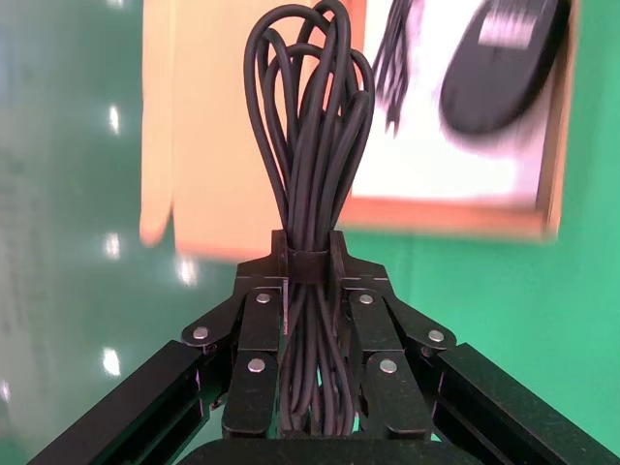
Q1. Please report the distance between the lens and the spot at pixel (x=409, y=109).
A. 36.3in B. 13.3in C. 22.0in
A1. B. 13.3in

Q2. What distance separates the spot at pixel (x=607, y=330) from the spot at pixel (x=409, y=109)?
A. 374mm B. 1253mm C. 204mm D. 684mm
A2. C. 204mm

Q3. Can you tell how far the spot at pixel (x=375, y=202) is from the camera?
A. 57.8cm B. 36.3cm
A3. B. 36.3cm

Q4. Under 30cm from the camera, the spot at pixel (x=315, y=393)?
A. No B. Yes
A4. B. Yes

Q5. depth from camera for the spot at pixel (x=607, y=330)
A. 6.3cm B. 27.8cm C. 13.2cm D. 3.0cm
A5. B. 27.8cm

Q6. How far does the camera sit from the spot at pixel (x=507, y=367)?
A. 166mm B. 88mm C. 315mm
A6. C. 315mm

